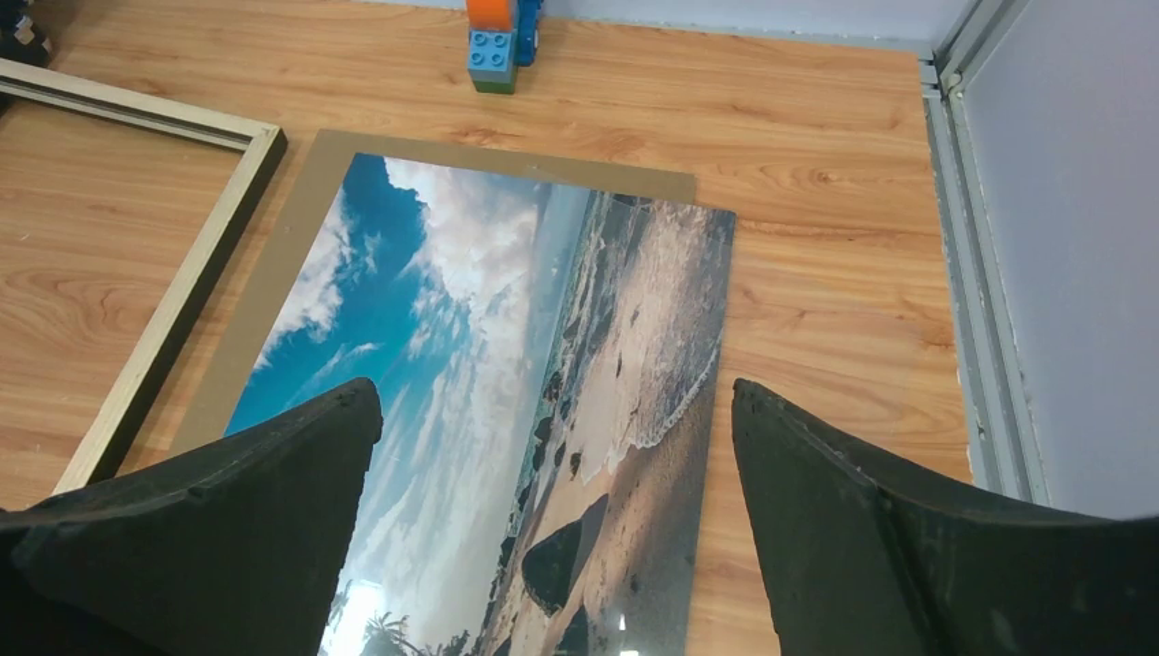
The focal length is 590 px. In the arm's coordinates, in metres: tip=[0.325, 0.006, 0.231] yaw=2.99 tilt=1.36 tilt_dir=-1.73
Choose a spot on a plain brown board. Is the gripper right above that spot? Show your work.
Plain brown board: at (649, 183)
Going straight down, the gripper lands at: (565, 526)
Error right in the image ≈ 0.063 m
Error up in the image ≈ 0.249 m
Image right, in the arm's axes = (cos(yaw), sin(yaw)) = (cos(2.99), sin(2.99)) = (-0.989, 0.151)
Image up, in the arm's axes = (-sin(yaw), cos(yaw)) = (-0.151, -0.989)
Move = error right · image right + error up · image up = 0.063 · (-0.989, 0.151) + 0.249 · (-0.151, -0.989) = (-0.100, -0.237) m
New position = tip + move = (0.325, 0.006) + (-0.100, -0.237) = (0.225, -0.231) m
Distance to move = √((-0.100)² + (-0.237)²) = 0.257 m
Lined up (within 0.02 m)? 0.257 ≥ 0.02, so no
